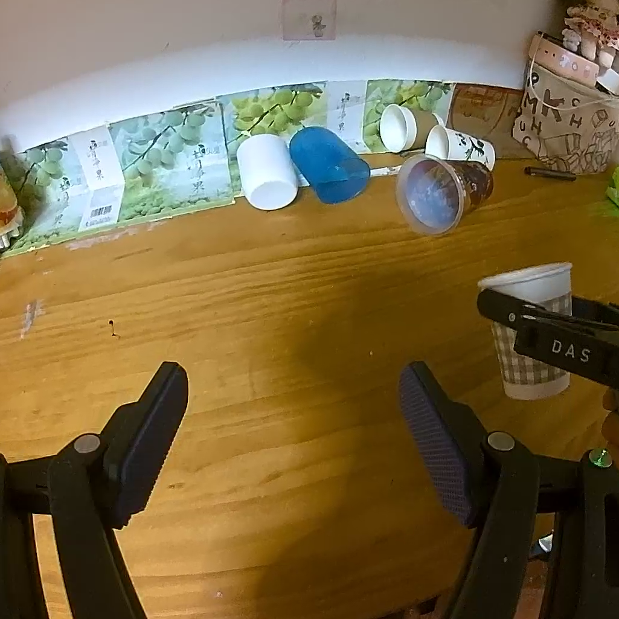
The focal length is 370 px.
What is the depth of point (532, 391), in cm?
19.9
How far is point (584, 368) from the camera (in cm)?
12.4
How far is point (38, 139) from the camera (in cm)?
40.6
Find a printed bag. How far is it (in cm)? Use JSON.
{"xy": [572, 125], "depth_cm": 43.4}
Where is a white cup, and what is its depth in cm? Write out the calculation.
Position in the image: (270, 183)
Edges: (240, 178), (294, 166)
Apparent span = √((294 − 240)² + (178 − 166)²) = 55 px
Real span ≈ 6.3 cm
Depth = focal length × real span / apparent span = 370 × 6.3 / 55 = 42.4 cm
